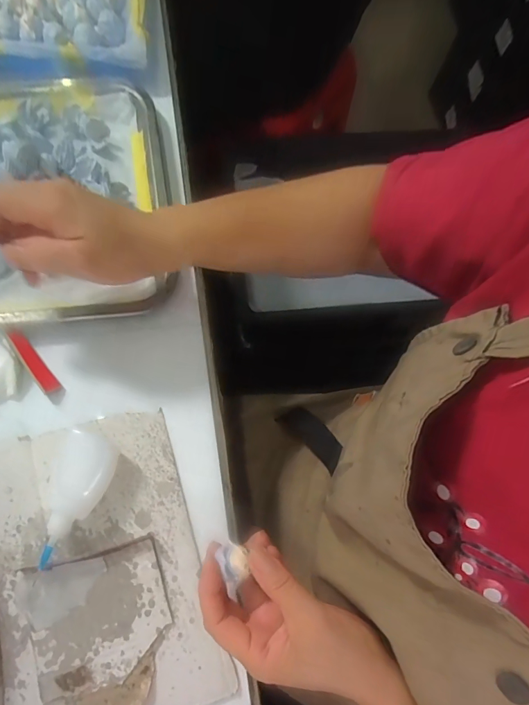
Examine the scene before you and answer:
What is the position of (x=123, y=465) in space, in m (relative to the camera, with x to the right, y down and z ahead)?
(-0.117, 0.095, 0.301)

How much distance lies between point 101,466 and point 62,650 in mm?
136

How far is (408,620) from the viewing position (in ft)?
0.682

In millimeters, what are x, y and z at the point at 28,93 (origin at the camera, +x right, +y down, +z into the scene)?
(-237, -234, 448)

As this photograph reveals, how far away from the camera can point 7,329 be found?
0.331 meters

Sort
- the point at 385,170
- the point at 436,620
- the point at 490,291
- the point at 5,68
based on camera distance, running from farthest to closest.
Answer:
the point at 5,68, the point at 385,170, the point at 490,291, the point at 436,620

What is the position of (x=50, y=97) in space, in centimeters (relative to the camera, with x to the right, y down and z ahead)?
(-21.6, -23.0, 45.3)

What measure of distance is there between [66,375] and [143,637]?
0.223 m

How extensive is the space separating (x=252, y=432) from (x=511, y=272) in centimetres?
30.2

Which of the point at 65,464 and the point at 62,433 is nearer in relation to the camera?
the point at 65,464

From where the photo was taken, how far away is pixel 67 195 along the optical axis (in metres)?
0.287

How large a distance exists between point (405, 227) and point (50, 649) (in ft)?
1.298

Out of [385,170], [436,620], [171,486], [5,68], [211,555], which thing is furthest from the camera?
[5,68]

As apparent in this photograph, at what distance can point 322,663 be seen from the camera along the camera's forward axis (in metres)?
0.203

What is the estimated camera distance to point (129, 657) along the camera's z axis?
0.227 m

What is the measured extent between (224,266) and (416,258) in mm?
147

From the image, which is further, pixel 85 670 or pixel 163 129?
pixel 163 129

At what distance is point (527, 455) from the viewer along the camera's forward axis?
0.218 meters

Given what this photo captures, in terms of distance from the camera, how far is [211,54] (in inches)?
41.35

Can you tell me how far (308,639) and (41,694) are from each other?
0.626ft

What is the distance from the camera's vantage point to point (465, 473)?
233 mm

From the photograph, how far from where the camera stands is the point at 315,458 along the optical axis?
0.373 meters
